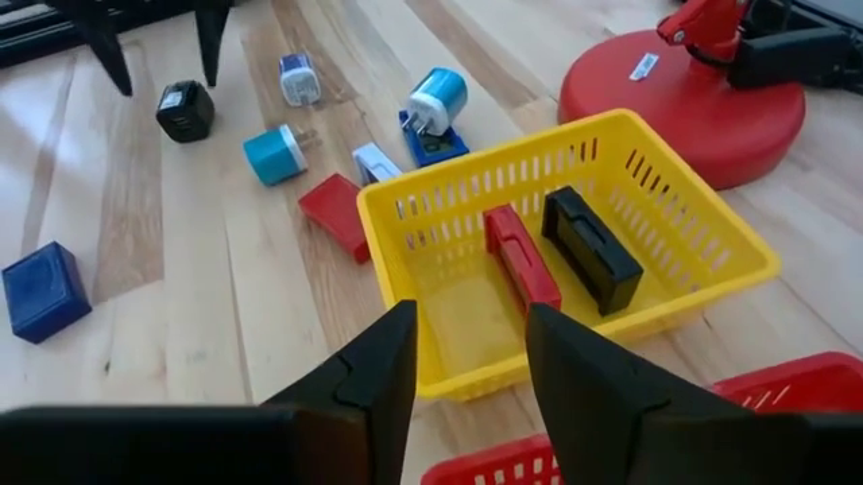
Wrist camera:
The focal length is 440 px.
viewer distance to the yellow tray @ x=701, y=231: 8 inches.
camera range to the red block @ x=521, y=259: 8 inches.
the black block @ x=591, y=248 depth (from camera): 8 inches.
